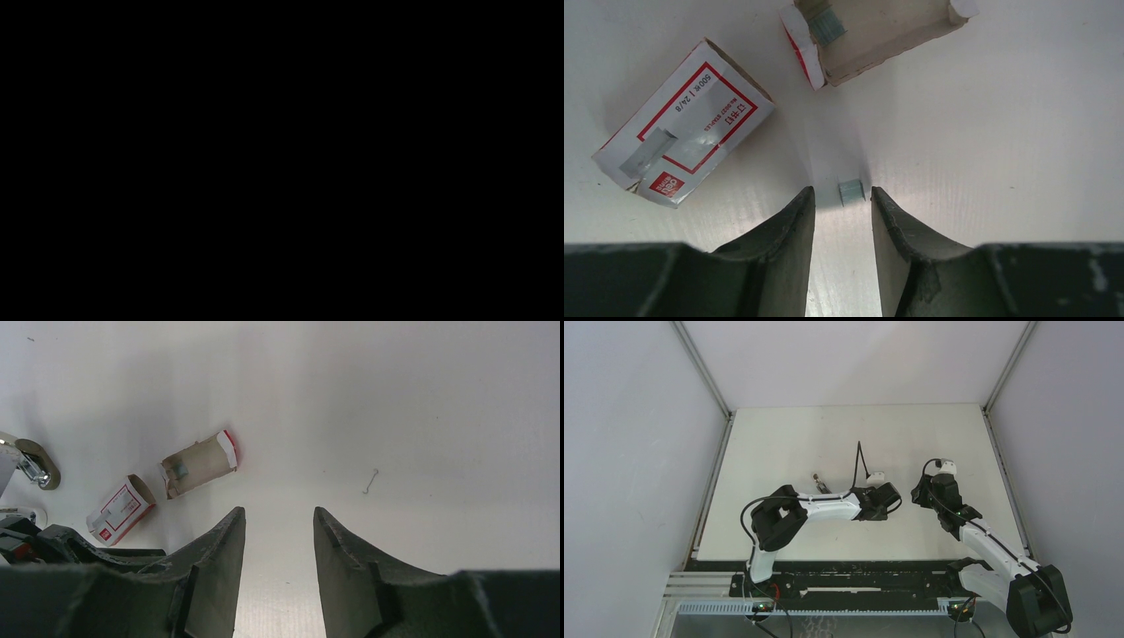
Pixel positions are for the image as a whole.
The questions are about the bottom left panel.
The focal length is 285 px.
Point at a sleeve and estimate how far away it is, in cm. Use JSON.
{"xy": [121, 508], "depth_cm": 27.0}
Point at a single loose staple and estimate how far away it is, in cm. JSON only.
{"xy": [374, 475], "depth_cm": 21.4}
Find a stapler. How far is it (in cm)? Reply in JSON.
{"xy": [30, 462], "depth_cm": 31.4}
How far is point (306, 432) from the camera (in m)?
0.233
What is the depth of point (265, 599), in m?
0.237
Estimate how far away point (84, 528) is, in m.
0.306
